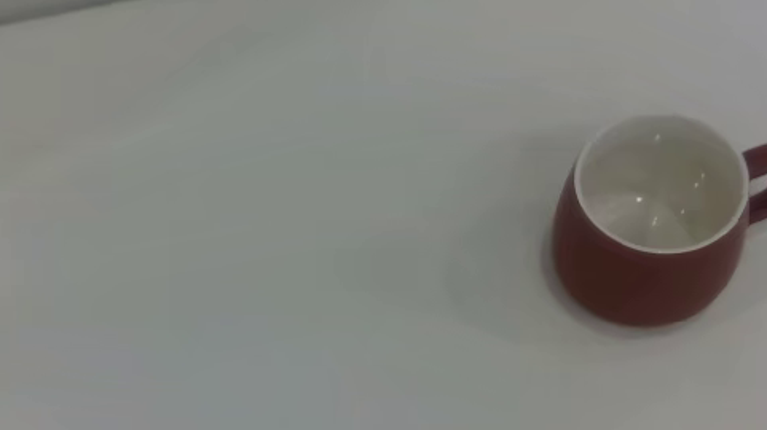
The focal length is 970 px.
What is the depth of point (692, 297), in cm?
48.4
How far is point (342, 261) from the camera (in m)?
0.575
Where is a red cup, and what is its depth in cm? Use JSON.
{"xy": [657, 209], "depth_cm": 54.2}
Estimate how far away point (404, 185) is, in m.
0.588
